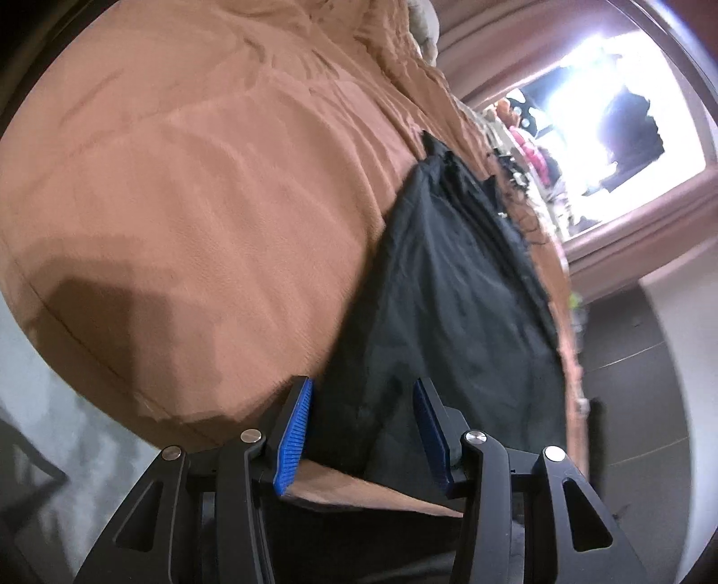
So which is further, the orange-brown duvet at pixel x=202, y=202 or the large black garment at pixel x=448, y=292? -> the large black garment
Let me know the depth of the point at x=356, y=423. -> about 11.3 cm
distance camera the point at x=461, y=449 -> about 7.5 cm
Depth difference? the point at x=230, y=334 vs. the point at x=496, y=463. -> about 3.6 cm
